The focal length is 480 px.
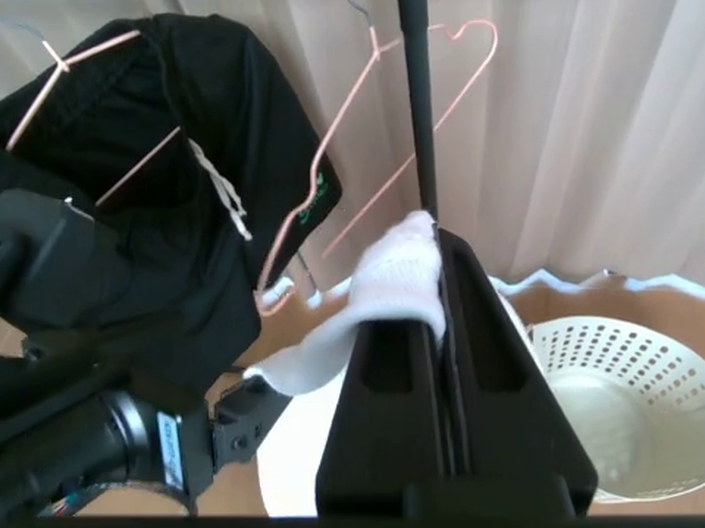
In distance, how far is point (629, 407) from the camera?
1154 mm

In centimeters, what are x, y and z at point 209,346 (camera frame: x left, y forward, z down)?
(23.4, 80.7, 13.7)

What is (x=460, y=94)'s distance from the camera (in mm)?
886

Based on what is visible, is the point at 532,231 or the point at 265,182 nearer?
the point at 265,182

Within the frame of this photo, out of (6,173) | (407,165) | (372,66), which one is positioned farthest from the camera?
(407,165)

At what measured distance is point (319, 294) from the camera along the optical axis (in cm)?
151.5

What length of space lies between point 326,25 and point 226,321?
519 mm

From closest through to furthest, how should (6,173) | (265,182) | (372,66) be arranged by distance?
(6,173) < (265,182) < (372,66)

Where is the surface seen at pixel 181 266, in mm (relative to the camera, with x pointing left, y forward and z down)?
(220, 636, 3)

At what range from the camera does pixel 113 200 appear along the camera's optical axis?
22.80 inches

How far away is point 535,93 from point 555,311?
77.7 centimetres

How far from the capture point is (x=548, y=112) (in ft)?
2.87

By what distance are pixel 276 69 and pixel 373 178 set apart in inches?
22.48

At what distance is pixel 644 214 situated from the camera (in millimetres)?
1090

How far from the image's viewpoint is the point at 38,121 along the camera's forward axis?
0.53 meters

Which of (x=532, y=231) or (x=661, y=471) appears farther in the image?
(x=532, y=231)

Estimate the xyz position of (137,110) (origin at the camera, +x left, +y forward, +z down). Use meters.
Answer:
(0.240, 0.553, -0.172)

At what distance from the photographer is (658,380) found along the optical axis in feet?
3.50

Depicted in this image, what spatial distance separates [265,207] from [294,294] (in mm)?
830

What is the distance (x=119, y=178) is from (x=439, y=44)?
541mm

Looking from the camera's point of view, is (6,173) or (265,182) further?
(265,182)

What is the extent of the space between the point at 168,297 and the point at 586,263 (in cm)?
111.7

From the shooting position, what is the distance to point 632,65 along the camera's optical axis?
757 mm
